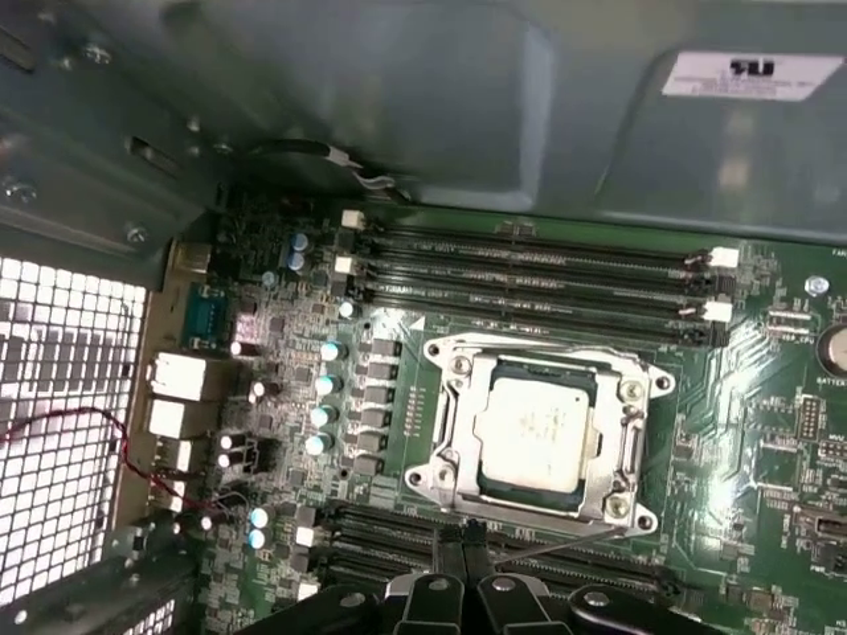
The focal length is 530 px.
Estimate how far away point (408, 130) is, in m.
0.17
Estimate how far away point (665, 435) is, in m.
0.21
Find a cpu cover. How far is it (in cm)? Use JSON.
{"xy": [621, 451], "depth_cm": 20.5}
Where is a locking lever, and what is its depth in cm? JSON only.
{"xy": [572, 544], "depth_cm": 21.0}
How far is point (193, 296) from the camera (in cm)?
24.0
